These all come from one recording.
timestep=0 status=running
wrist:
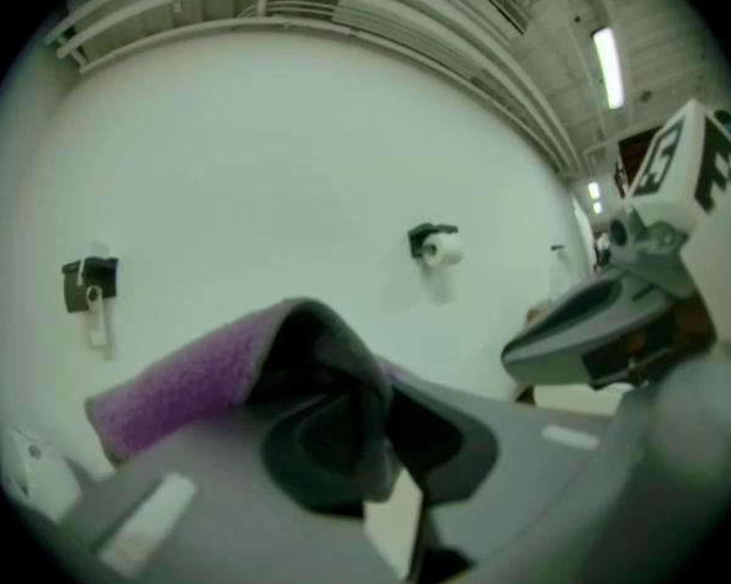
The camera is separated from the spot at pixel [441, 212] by 69.0 cm.
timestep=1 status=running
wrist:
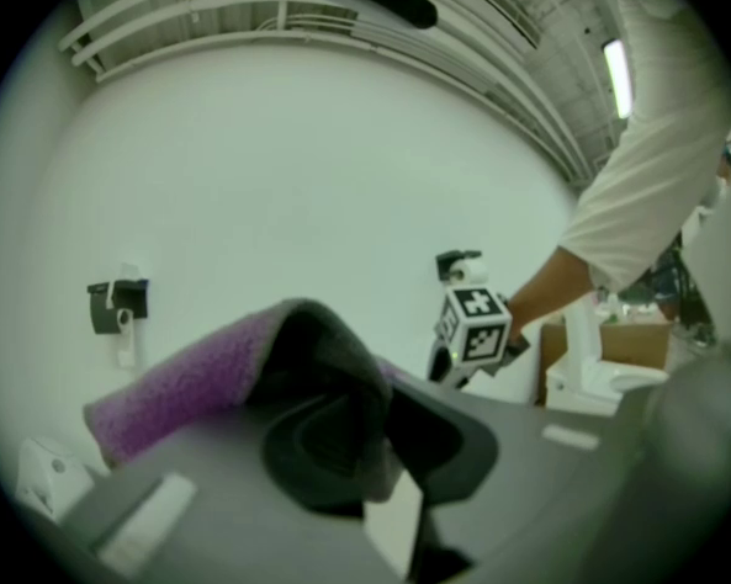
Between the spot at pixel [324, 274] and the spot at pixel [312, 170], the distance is 34.6 cm.
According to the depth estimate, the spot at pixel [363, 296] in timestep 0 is 55.1 cm from the camera.
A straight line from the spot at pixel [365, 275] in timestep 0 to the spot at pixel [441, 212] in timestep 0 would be 43.8 cm long.
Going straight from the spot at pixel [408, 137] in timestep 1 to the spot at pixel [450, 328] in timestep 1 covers 86.5 cm.
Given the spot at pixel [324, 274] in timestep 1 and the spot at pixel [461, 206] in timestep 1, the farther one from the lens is the spot at pixel [461, 206] in timestep 1.
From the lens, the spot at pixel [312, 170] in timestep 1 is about 52.4 cm away.
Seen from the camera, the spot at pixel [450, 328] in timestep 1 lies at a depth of 22.7 cm.
